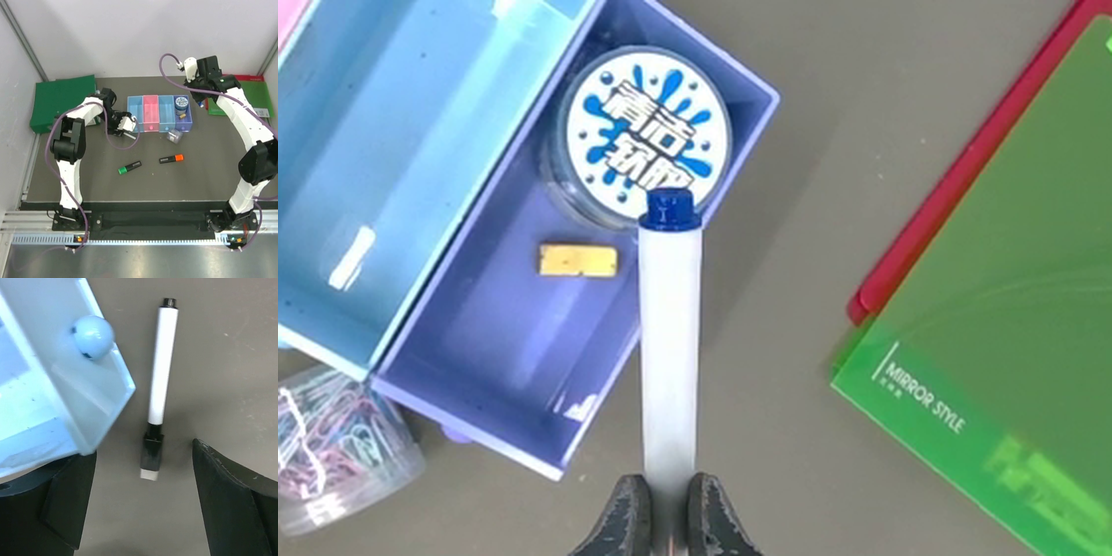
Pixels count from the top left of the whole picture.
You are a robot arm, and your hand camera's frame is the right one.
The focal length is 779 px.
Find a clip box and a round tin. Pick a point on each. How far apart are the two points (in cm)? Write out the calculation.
Clip box: at (318, 446), depth ≈ 28.6 cm
Round tin: at (641, 129), depth ≈ 27.7 cm
Gap in the image plane ≈ 16.6 cm
Depth gap = 28.6 - 27.7 = 0.9 cm
Straight-line distance = √(gap in the image plane² + depth gap²) = √(16.6² + 0.9²) = 16.6 cm
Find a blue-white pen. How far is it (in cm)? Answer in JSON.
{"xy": [671, 341], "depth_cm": 12.3}
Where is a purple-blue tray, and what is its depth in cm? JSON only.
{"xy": [496, 345], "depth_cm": 34.3}
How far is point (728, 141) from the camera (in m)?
0.286
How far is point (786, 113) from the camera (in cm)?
36.5
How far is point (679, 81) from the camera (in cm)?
27.8
